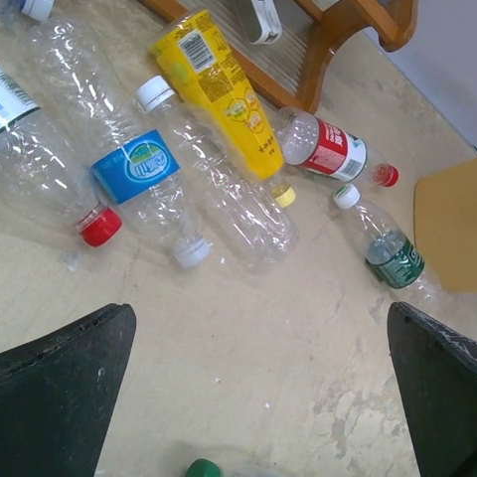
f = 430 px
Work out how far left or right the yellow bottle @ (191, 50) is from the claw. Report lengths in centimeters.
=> left by 7 cm
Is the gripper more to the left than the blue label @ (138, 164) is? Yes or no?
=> no
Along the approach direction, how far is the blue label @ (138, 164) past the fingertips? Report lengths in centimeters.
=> 20 cm
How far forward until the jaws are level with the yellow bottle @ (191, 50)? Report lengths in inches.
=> 12 in
